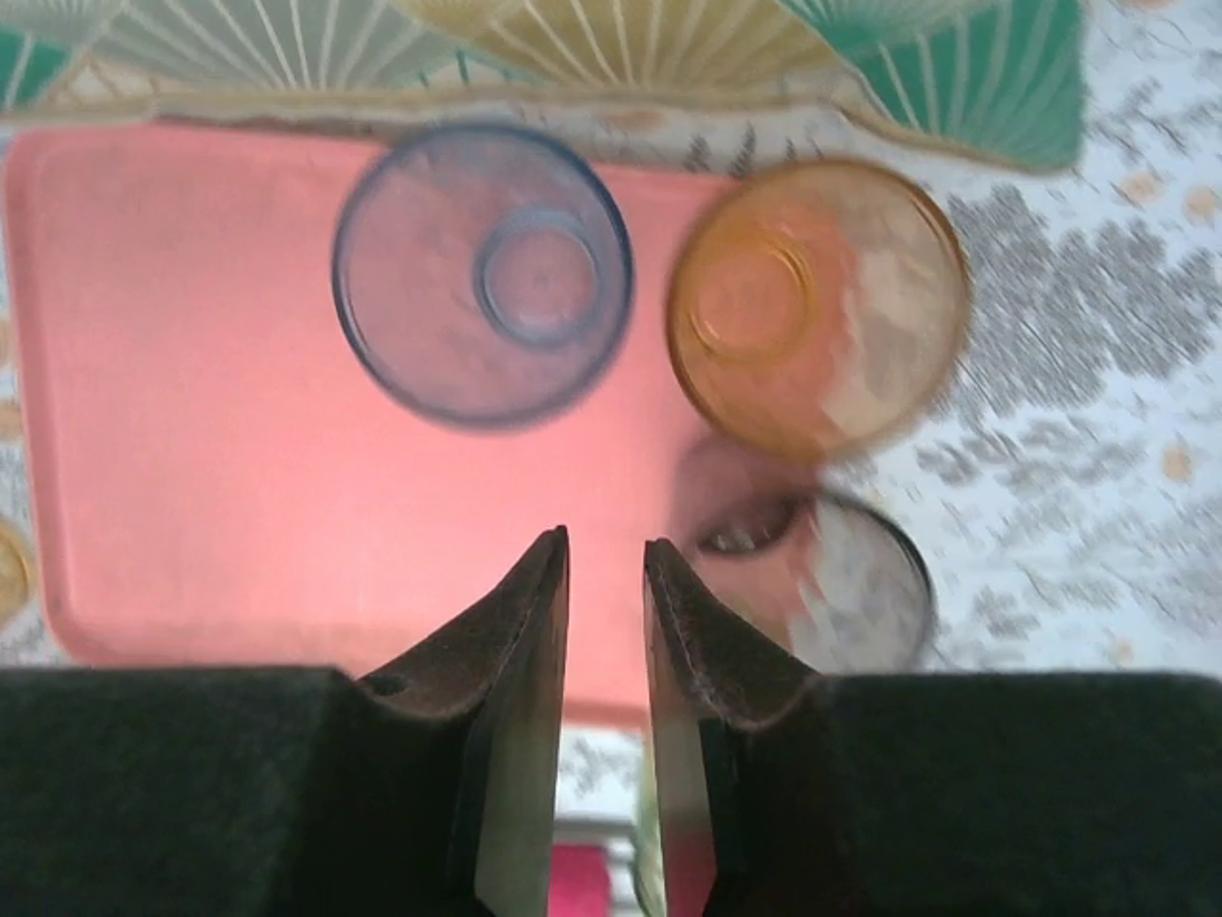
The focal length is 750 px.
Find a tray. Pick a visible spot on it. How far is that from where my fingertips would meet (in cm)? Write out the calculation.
Where the fingertips would meet: pixel (605, 552), depth: about 14.9 cm
Tray: pixel (243, 507), depth: about 37.1 cm
Ahead = object depth - fingertip depth = 37.1 - 14.9 = 22.2 cm
Right of the fingertips: about -18.3 cm
Down from the fingertips: about 0.6 cm
Straight-line distance = sqrt(ahead^2 + right^2 + down^2) = sqrt(22.2^2 + (-18.3)^2 + 0.6^2) = 28.8 cm
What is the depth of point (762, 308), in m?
0.337
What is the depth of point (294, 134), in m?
0.327
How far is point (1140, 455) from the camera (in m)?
0.354
